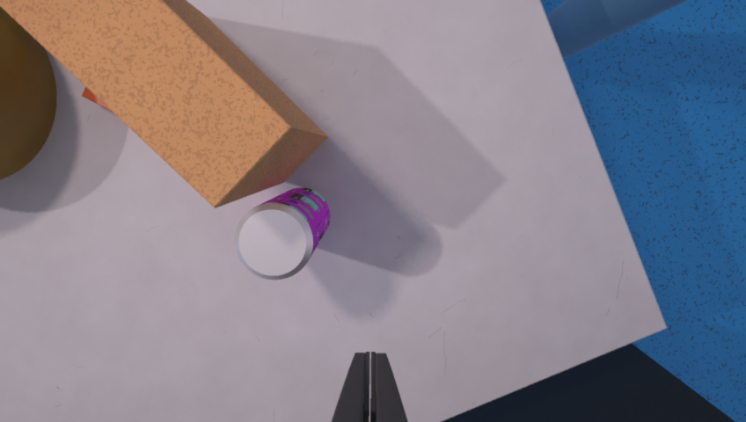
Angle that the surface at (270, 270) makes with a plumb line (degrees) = 89
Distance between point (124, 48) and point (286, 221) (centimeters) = 13
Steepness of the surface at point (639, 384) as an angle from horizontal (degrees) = 90
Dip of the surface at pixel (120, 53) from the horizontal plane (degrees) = 0
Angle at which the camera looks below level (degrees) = 83
